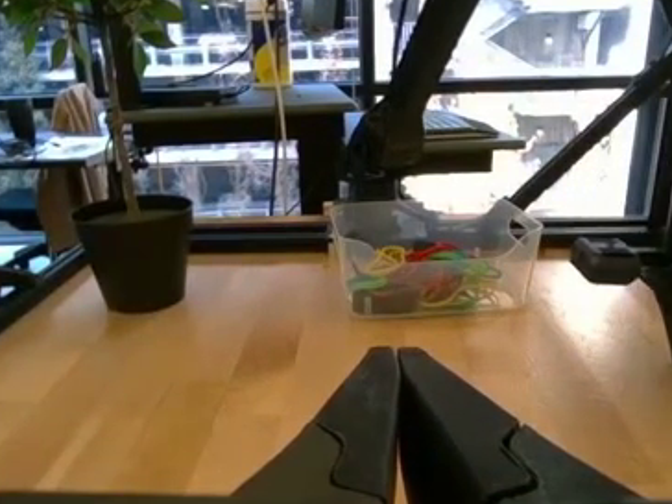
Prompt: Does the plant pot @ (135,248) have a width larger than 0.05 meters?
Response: Yep.

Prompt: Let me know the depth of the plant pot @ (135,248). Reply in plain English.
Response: Along the camera's viewing axis, the plant pot @ (135,248) is 0.572 meters out.

